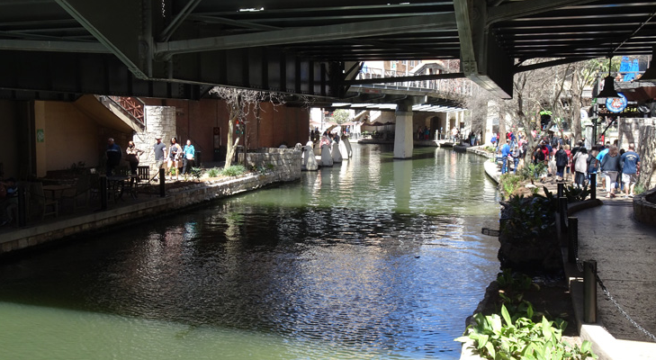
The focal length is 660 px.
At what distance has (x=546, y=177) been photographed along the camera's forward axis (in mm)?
27422

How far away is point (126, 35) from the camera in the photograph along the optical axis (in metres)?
11.4

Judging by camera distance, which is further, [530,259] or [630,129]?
[630,129]

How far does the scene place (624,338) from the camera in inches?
265

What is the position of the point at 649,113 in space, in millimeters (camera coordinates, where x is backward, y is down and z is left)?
(-25002, -2515, -12217)

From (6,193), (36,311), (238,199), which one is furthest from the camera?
(238,199)

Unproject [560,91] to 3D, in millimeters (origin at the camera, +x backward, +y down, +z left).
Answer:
(-26317, -3550, -9298)

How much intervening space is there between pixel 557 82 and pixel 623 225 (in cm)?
1700

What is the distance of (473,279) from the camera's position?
13361 millimetres

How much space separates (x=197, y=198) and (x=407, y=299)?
43.6 ft

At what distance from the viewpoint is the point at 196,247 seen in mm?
16698

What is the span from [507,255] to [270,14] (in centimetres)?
671

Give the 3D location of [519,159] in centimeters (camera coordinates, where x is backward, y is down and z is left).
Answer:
(-3087, -95, -900)

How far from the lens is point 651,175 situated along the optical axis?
22.6 metres

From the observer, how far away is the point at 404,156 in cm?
5139

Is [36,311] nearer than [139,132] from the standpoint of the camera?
Yes

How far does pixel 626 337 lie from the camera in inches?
266

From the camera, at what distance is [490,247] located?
16520 mm

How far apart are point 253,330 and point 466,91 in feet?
167

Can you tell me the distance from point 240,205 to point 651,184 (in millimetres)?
14582

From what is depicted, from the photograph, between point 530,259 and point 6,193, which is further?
point 6,193

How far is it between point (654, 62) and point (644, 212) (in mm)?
5447

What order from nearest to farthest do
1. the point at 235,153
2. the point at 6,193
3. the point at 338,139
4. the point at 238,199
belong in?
the point at 6,193 → the point at 238,199 → the point at 235,153 → the point at 338,139
